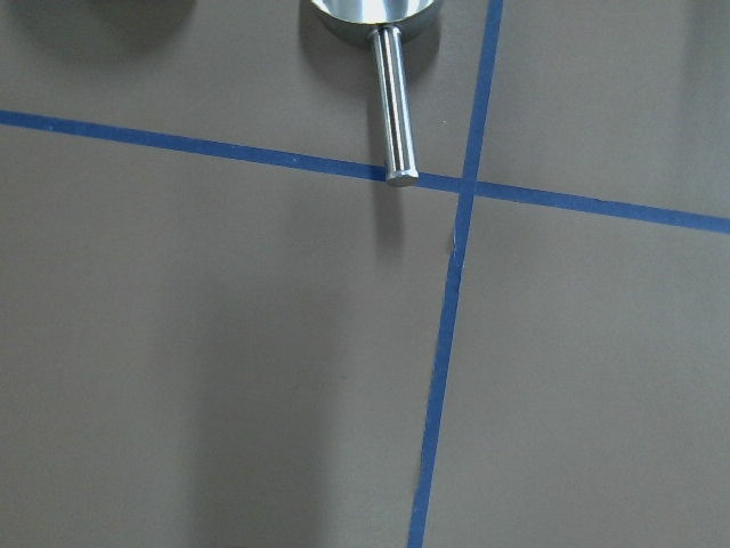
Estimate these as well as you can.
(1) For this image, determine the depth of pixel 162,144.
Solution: 358 mm.
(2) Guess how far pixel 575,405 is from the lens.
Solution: 343 mm.
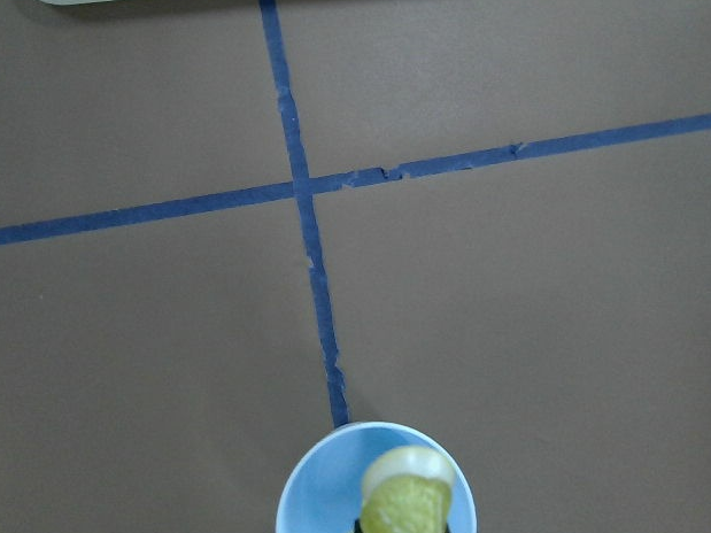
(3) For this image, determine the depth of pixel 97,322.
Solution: 290 mm.
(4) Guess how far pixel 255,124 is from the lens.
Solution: 311 mm.
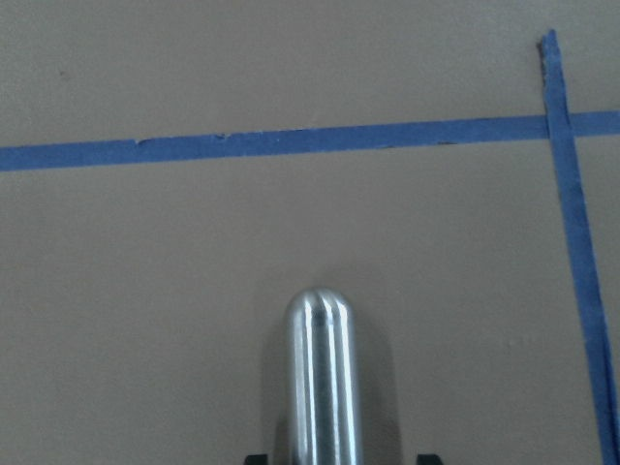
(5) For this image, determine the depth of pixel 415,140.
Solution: 178 mm.
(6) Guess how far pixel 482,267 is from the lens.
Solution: 172 mm.
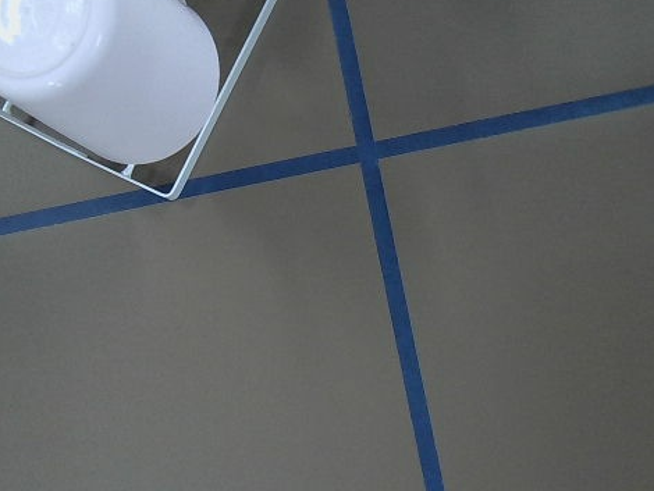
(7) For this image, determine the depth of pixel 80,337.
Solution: 356 mm.
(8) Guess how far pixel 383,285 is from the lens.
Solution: 359 mm.
